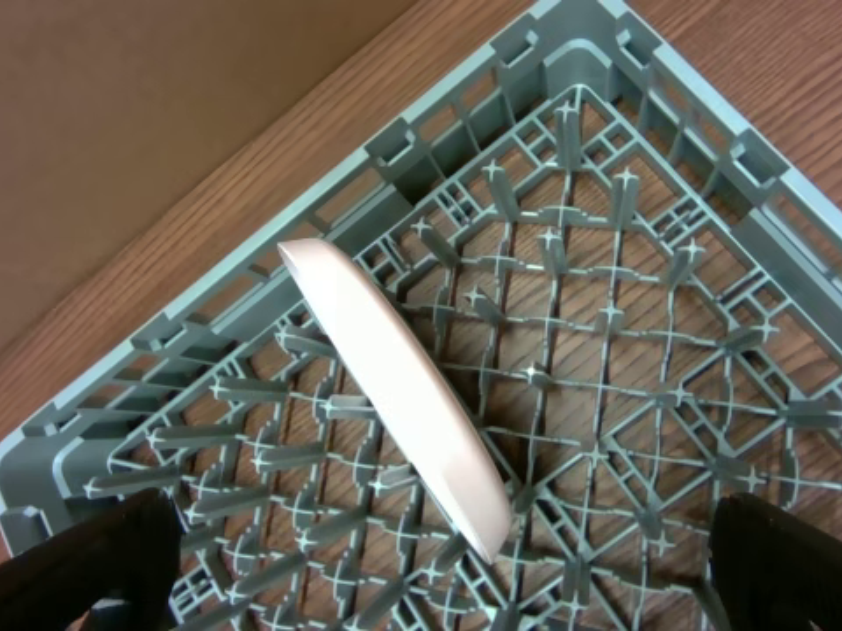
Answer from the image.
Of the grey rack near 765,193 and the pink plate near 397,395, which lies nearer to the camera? the pink plate
